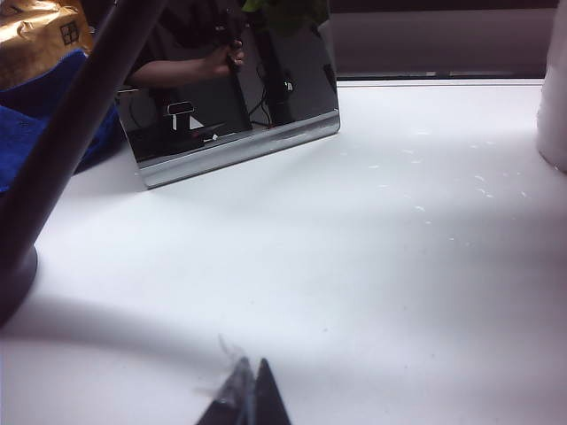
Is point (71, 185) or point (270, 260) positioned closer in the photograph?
point (270, 260)

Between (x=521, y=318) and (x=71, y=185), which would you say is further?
(x=71, y=185)

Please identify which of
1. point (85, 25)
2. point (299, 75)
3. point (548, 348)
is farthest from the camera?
point (85, 25)

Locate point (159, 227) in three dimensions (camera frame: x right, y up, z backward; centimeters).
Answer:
(-10.5, -1.1, -32.4)

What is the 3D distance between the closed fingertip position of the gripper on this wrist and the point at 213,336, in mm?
156

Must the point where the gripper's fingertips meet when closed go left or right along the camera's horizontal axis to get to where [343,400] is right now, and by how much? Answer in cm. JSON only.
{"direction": "right", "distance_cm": 3.6}

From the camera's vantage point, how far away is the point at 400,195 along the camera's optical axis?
0.333 meters

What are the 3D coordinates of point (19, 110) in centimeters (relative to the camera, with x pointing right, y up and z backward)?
(-29.5, 11.2, -43.7)

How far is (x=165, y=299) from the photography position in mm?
266

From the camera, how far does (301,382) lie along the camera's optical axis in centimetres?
21.7

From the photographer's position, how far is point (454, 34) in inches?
21.96

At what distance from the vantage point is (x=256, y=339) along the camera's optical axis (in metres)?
0.238

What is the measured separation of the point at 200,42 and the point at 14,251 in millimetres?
214

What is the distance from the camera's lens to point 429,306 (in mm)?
248

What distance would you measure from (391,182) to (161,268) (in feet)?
0.655

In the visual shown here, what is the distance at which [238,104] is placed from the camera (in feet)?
1.211

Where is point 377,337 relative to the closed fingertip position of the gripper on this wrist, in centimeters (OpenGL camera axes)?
(6.0, -3.4, -13.9)

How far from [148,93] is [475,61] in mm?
461

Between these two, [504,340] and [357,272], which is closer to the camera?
[504,340]

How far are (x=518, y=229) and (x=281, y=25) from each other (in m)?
0.256

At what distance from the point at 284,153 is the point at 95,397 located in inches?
10.26

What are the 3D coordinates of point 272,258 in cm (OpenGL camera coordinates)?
(-1.3, -3.2, -28.8)

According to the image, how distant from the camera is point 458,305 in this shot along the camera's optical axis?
0.247 m

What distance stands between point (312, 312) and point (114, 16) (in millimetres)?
189

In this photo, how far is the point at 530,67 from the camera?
1.854 ft

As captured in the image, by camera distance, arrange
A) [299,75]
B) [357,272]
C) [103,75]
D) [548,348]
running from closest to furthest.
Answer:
[103,75]
[548,348]
[357,272]
[299,75]

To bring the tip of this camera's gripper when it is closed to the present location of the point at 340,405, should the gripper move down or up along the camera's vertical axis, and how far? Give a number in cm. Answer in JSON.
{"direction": "down", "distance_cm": 6.0}
